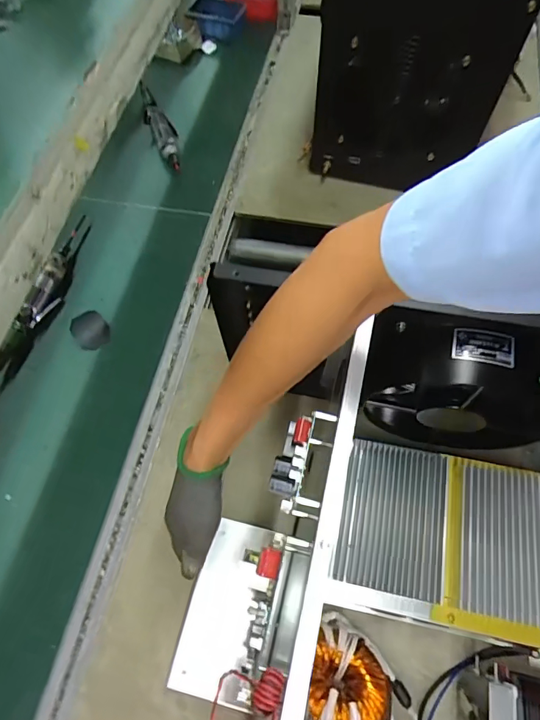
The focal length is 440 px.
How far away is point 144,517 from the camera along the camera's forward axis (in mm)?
636

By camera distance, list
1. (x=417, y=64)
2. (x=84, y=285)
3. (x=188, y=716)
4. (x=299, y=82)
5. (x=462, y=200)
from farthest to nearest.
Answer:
1. (x=299, y=82)
2. (x=84, y=285)
3. (x=417, y=64)
4. (x=188, y=716)
5. (x=462, y=200)

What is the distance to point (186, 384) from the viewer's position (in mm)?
725

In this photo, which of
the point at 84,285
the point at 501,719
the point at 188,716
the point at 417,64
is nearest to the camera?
the point at 501,719

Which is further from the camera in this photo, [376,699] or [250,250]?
[250,250]

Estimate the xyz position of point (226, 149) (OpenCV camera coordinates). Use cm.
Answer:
(-9.2, -44.6, 94.1)

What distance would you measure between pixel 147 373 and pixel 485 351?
52.7 cm

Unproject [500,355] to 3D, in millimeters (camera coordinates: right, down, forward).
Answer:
(234, -5, 450)

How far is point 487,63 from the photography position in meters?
0.67

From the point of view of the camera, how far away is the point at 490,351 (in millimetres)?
455

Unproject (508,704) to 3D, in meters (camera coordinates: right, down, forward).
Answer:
(0.235, 0.340, 0.438)

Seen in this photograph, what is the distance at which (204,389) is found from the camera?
0.73 metres

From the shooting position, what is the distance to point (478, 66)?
67.7cm

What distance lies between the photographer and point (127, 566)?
61.1cm

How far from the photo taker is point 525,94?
100.9cm

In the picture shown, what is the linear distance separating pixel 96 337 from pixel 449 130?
73.8 centimetres

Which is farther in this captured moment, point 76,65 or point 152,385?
point 152,385

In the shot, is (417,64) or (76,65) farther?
(417,64)

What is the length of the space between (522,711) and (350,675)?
0.17m

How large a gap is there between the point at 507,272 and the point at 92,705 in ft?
2.17

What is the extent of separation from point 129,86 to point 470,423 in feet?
1.83

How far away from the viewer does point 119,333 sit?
2.544 feet

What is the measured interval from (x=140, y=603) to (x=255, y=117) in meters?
0.98
